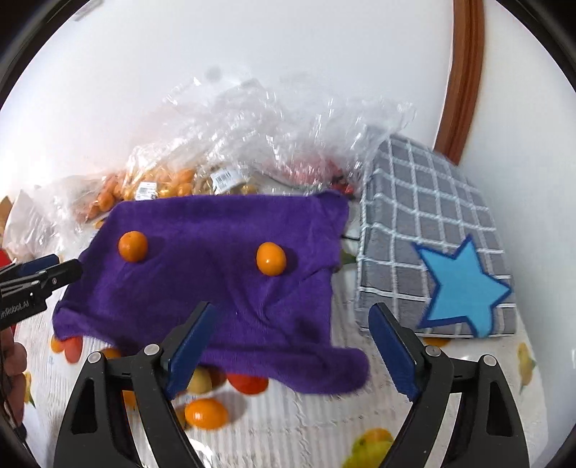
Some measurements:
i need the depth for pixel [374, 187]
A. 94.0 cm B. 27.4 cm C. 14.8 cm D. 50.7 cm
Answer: B
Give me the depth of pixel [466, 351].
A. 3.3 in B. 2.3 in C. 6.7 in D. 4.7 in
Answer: C
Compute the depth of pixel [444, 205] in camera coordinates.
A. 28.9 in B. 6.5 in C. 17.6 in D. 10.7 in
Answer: D
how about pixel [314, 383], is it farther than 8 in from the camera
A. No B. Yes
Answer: A
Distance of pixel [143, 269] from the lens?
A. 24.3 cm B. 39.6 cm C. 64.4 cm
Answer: A
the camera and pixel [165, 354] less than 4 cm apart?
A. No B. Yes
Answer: A
